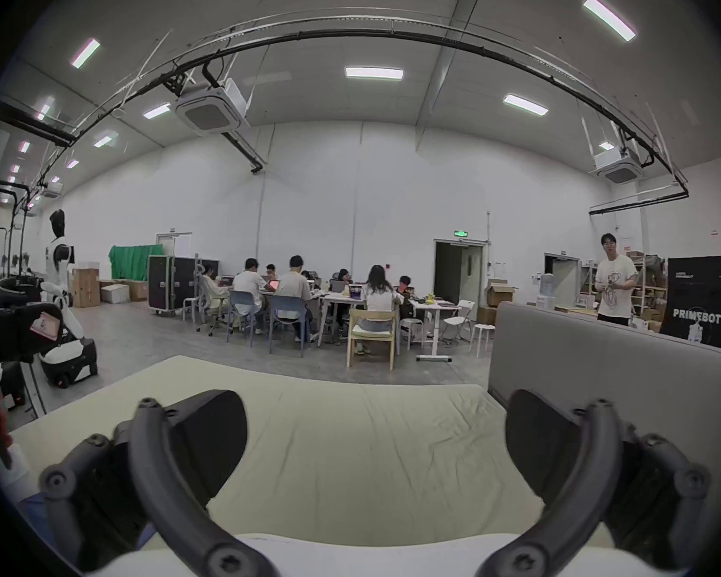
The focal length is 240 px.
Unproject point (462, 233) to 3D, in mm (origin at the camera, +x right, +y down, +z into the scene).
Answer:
(2748, -1500, 5979)

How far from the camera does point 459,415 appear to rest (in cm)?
93.4

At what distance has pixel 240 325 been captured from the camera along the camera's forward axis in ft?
13.09

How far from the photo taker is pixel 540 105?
3.51 m

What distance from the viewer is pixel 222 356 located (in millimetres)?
2708

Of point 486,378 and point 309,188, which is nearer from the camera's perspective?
point 486,378

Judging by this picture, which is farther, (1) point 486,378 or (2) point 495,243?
(2) point 495,243

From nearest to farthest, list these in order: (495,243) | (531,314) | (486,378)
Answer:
(531,314) < (486,378) < (495,243)

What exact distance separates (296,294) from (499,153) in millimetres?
7195

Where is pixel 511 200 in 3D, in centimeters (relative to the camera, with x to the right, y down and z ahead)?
(448.7, -262.2, 589.5)

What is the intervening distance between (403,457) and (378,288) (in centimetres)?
232.7

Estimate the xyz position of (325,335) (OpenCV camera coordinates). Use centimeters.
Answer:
(-63.7, 85.7, 425.4)

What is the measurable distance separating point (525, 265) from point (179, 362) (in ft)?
25.68

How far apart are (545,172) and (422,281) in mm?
5896

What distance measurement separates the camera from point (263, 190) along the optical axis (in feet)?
19.73

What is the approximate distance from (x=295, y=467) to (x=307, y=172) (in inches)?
261.22

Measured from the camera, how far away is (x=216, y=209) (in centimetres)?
606.4

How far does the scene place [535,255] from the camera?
598.8cm

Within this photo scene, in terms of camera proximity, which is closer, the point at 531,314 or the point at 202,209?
the point at 531,314

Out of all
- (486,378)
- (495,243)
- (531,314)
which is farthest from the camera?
(495,243)

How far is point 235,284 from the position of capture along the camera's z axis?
3.26 meters

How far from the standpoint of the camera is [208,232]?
611.1cm

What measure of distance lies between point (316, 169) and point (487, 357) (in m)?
5.98
